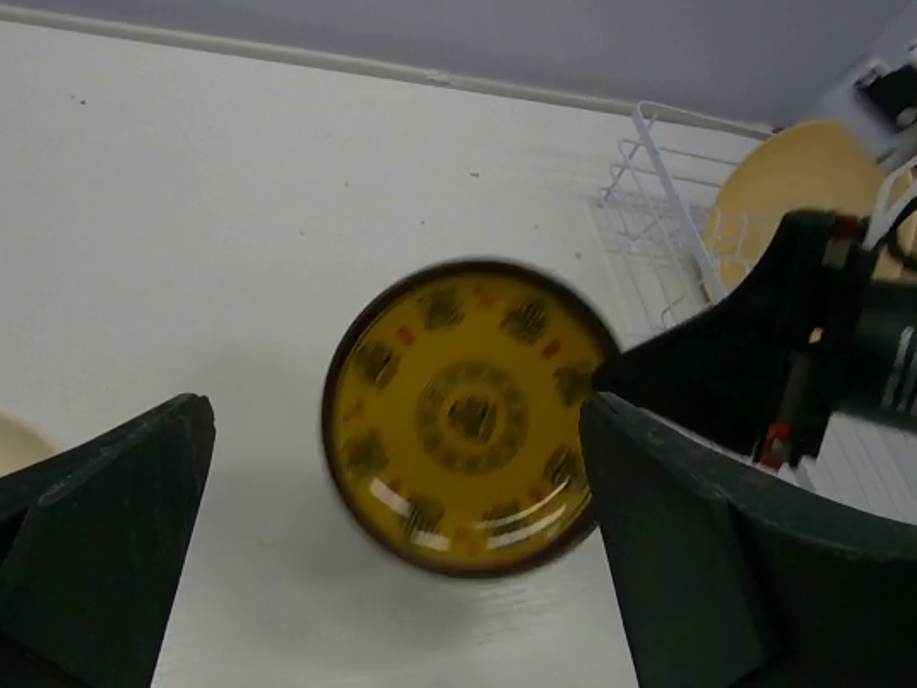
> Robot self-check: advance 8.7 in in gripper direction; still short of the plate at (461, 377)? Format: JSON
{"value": false}
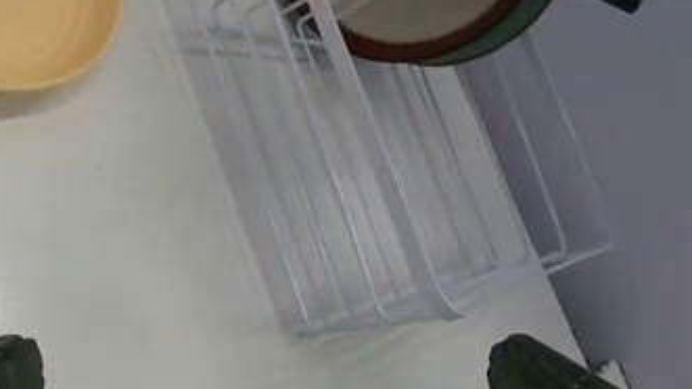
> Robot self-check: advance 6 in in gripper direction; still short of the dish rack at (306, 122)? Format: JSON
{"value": true}
